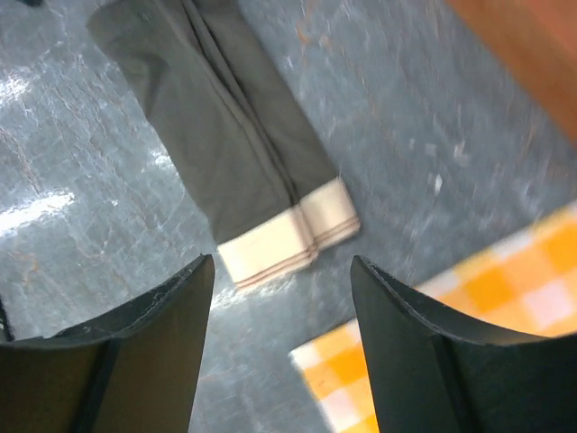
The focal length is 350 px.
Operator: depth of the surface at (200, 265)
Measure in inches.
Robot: 5.2 in
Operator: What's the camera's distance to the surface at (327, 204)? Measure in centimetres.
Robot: 23.1 cm
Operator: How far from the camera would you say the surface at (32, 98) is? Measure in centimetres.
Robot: 27.3 cm
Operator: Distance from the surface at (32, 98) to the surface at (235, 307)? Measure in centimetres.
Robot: 22.6 cm
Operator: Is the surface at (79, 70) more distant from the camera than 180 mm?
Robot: yes
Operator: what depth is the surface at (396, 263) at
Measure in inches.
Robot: 9.4 in
